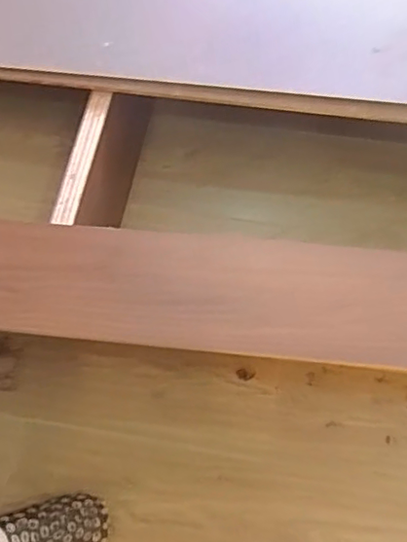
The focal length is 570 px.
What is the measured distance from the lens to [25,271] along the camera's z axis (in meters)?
0.827

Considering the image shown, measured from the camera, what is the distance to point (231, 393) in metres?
0.971

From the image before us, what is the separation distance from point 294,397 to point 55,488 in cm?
40.5

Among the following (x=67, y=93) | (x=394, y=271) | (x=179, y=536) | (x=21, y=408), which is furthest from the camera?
(x=67, y=93)

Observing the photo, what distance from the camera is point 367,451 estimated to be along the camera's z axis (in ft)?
3.020

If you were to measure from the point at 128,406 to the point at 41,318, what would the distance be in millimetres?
265

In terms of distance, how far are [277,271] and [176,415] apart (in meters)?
0.342

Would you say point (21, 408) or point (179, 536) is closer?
point (179, 536)

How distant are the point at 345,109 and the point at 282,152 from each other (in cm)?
22.4

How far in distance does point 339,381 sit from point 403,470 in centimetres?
16.5

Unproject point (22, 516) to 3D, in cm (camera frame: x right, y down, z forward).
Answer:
(-26.2, 35.9, 93.4)

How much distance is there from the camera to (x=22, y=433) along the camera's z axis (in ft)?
3.350

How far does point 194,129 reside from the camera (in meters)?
1.103

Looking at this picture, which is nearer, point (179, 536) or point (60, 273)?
point (60, 273)

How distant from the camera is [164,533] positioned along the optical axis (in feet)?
3.084

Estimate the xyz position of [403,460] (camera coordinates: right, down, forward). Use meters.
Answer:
(0.320, 0.299, 0.908)

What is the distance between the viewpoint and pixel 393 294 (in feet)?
2.437

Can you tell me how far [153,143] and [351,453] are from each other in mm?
665

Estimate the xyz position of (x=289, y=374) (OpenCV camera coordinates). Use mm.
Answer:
(146, 169, 960)

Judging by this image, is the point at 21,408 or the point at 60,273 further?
the point at 21,408

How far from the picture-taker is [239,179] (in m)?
1.076

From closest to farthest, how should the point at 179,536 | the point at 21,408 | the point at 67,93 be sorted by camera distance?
the point at 179,536 < the point at 21,408 < the point at 67,93

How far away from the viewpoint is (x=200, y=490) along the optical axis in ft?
3.113
